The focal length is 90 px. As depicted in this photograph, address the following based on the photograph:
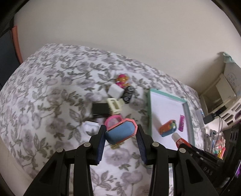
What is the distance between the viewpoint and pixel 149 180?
0.666 feet

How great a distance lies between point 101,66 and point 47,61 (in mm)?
323

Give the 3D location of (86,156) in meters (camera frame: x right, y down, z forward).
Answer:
(-0.027, 0.042, 0.061)

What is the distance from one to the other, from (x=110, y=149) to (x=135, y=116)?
137mm

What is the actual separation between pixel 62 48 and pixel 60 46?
0.057 meters

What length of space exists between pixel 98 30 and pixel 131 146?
1.953ft

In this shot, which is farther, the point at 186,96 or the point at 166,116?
the point at 186,96

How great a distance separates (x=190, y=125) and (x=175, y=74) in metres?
0.349

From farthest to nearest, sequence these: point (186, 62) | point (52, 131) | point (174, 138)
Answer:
point (186, 62)
point (52, 131)
point (174, 138)

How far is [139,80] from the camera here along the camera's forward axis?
1.336 feet

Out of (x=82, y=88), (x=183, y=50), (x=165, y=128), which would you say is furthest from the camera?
(x=183, y=50)

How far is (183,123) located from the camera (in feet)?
1.119

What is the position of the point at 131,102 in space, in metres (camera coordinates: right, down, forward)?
(0.042, -0.004, 0.336)

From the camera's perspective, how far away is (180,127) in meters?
0.319

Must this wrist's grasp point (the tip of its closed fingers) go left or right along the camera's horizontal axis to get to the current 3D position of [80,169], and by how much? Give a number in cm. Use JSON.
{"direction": "left", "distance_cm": 2.6}

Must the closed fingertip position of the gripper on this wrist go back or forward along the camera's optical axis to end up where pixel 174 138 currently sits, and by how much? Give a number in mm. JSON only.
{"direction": "forward", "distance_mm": 49}

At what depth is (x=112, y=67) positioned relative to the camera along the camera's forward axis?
418 millimetres

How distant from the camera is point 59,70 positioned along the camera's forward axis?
0.340 metres

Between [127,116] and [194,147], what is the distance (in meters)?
0.226

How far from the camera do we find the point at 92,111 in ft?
0.832

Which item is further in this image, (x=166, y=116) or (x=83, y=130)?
(x=166, y=116)

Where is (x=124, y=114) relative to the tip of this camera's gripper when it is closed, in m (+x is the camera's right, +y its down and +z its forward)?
(0.015, 0.003, 0.174)

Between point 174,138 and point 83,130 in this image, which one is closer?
point 174,138

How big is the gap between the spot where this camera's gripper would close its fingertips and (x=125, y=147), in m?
0.152

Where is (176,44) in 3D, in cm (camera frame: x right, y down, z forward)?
(31.2, -32.9, 36.9)

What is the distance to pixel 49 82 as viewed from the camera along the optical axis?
0.297m

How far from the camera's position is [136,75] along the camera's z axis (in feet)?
1.383
